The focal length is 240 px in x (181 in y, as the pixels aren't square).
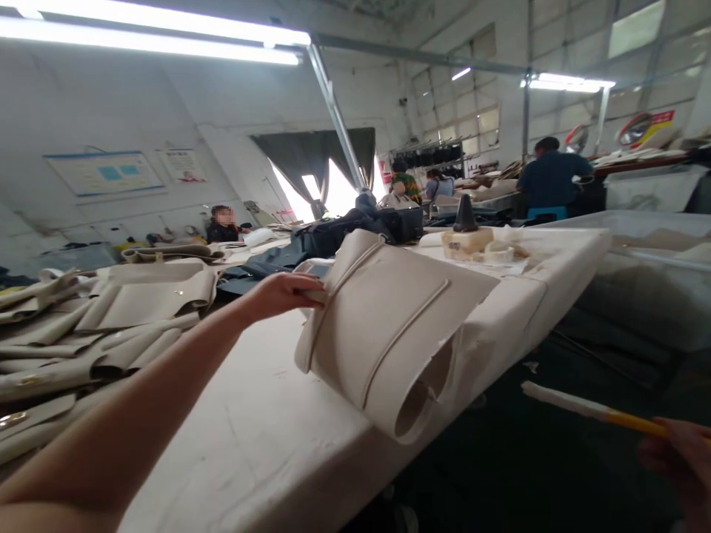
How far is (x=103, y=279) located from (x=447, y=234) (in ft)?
4.07

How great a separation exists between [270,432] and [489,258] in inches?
26.62

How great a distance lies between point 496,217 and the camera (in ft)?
4.22

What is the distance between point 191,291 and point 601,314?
1481mm

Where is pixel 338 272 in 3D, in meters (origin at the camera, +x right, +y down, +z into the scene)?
(-0.024, 0.012, 0.336)

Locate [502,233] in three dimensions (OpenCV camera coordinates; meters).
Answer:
(0.503, -0.151, 0.790)

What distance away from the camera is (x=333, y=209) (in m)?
7.50

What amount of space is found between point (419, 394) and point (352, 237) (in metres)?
0.28

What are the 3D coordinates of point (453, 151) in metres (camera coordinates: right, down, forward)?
(3.345, -5.237, 8.007)

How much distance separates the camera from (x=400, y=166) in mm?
3077

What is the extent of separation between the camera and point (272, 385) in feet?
1.25

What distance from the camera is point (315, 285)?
32.1 cm

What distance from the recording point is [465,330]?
0.41 m

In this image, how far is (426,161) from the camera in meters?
6.92

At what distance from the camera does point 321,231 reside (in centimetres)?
105.9

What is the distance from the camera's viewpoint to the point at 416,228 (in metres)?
1.11
